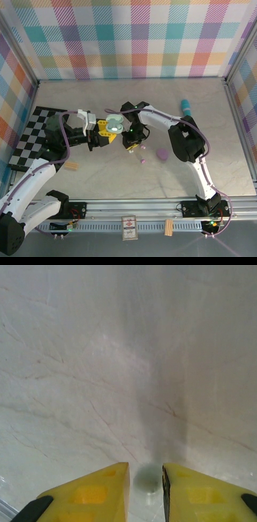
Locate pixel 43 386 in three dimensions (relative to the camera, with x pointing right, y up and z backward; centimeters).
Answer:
(-4.8, 0.4, -12.4)

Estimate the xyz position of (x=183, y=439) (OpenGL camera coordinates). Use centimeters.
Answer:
(2.7, -2.2, -9.9)

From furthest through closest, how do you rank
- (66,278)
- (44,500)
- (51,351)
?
1. (51,351)
2. (66,278)
3. (44,500)

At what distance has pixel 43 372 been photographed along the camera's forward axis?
4.63 inches

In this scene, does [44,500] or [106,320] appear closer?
[44,500]

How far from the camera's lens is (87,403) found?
0.115 m

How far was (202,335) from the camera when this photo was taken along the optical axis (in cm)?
7.2

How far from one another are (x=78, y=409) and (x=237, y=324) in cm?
8.9

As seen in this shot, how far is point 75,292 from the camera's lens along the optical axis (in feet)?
0.282

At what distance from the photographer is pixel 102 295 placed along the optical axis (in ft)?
0.267

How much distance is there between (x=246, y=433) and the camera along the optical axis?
83mm

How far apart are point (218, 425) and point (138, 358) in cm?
4.4

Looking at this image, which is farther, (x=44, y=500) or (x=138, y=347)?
(x=138, y=347)

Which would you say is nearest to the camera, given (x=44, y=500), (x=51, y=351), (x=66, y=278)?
(x=44, y=500)

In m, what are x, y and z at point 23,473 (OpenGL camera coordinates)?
(-0.096, -0.074, -0.199)

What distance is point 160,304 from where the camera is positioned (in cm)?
7.4

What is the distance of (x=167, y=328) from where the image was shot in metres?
0.077

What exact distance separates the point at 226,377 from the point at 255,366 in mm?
10

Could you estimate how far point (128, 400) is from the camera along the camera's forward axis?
4.01 inches

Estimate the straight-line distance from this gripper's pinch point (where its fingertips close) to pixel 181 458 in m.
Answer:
0.023

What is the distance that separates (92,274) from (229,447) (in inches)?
3.57

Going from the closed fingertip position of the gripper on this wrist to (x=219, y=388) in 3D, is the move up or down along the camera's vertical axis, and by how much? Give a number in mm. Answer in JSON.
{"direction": "up", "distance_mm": 37}

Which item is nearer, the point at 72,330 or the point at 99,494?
the point at 99,494

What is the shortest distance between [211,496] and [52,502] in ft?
0.165

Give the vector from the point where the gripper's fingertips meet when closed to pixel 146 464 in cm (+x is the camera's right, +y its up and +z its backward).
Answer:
(0.3, -0.5, -2.7)

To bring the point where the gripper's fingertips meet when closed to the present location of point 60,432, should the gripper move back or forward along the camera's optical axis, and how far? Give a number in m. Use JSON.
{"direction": "forward", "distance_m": 0.047}
